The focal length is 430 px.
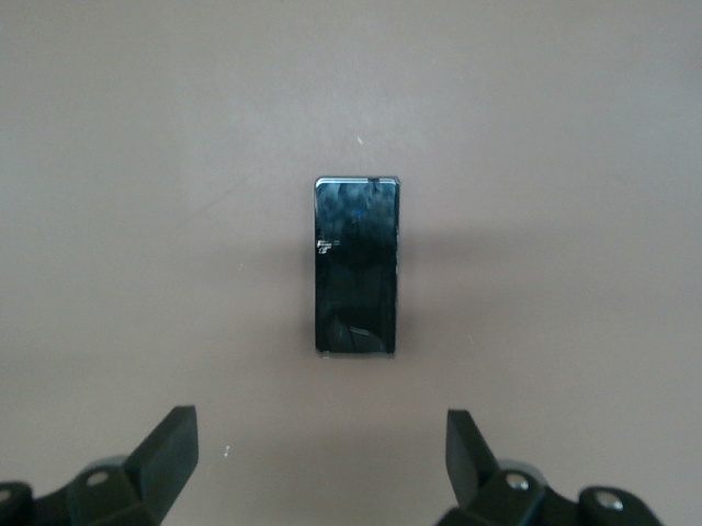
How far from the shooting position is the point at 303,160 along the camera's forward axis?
1.161ft

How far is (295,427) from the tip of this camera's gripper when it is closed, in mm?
252

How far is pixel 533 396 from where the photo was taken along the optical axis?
15.24 inches

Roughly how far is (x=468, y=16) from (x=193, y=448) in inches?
13.86

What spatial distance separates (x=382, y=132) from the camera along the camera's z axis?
34.9cm

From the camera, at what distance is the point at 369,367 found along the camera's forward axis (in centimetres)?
38.3

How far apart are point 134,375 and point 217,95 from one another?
0.849ft

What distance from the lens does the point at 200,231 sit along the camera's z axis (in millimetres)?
363

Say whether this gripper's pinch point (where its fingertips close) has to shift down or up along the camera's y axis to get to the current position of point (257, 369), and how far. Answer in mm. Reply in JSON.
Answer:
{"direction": "down", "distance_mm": 36}

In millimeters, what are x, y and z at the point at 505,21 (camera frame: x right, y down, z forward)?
(120, -193, 333)

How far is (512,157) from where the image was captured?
1.154ft

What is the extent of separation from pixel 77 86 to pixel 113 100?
31mm

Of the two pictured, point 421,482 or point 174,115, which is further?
point 421,482

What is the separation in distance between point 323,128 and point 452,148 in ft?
0.355

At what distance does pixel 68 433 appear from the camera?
0.395 m

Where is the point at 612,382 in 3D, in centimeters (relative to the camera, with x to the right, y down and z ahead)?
(23.7, 10.8, 38.5)

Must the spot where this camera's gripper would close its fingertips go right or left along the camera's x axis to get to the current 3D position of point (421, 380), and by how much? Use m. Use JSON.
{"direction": "right", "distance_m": 0.073}

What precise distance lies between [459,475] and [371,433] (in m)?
0.282

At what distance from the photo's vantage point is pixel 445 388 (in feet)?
1.268

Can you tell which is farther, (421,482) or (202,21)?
(421,482)

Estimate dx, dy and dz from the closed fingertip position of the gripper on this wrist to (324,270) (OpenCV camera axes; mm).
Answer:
(-14, -55, 191)

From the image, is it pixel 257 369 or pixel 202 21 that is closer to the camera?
pixel 202 21

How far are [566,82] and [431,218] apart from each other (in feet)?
0.502

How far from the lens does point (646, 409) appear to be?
0.389 m

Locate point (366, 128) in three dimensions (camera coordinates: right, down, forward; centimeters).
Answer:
(1.1, -11.2, 34.9)
